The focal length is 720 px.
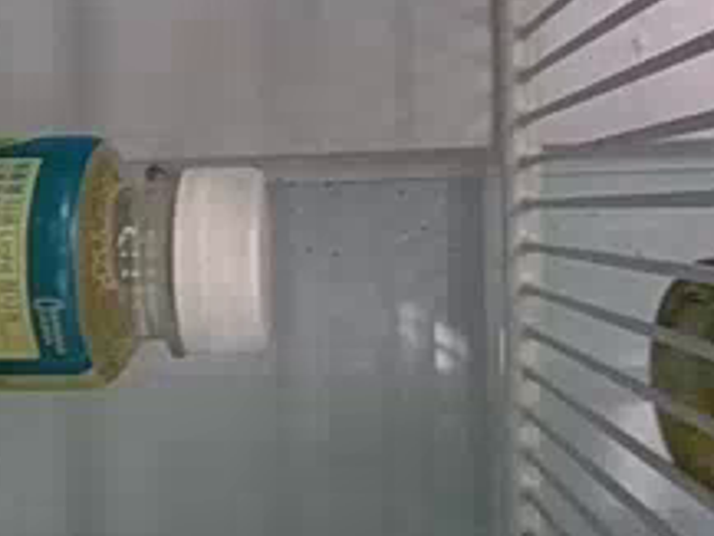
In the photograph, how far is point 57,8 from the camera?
0.937 feet

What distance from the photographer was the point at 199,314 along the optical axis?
0.13m

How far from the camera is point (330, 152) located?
0.30 m

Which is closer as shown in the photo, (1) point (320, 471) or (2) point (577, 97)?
(2) point (577, 97)

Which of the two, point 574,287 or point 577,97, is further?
point 574,287

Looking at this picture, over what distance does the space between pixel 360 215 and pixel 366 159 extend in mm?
25

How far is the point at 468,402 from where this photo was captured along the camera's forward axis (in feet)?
1.05

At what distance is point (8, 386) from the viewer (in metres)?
0.13

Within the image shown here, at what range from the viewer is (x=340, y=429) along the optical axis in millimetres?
317

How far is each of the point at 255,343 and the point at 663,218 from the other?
250 mm

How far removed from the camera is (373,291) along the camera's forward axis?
0.32m

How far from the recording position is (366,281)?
31.6 centimetres

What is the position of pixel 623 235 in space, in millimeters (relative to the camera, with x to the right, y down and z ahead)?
(115, -15, 334)

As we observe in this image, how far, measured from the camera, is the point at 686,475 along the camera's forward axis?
0.18 metres

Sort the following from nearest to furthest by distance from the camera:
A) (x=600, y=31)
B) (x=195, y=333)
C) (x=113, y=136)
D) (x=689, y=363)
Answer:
1. (x=195, y=333)
2. (x=689, y=363)
3. (x=600, y=31)
4. (x=113, y=136)

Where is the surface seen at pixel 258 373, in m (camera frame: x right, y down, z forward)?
(-0.044, 0.046, 0.312)

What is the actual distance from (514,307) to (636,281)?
2.47 inches

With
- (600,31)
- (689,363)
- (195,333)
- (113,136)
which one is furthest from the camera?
(113,136)

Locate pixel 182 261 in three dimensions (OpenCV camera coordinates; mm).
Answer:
(-33, -1, 133)

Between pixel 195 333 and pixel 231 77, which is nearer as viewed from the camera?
pixel 195 333

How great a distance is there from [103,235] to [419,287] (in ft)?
0.67

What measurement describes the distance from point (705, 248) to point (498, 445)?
125mm

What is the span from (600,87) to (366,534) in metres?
0.21
